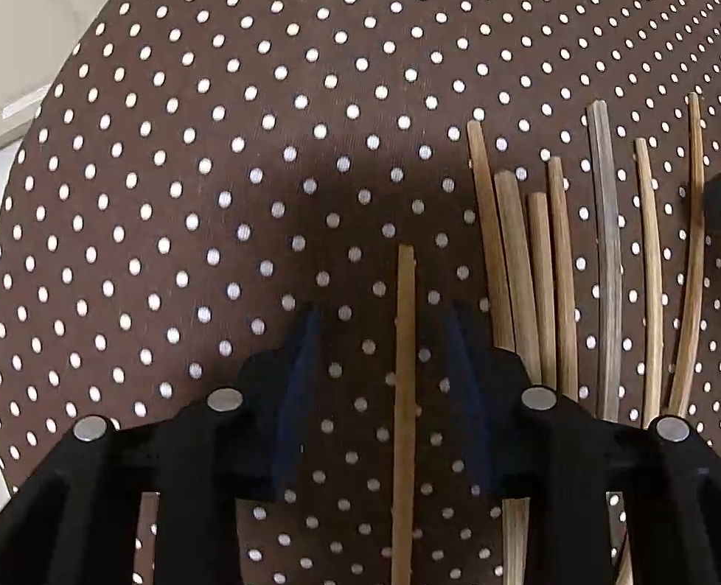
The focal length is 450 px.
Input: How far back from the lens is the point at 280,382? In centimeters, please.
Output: 8.5
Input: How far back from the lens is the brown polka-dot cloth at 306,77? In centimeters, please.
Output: 12.7
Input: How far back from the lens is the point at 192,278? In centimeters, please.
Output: 12.4
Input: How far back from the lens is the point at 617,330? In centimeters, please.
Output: 13.3
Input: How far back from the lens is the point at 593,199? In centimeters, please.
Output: 13.5
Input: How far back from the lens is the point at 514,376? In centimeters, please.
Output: 8.5
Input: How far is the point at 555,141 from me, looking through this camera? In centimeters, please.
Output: 13.4
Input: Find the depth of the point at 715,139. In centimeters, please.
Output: 14.2
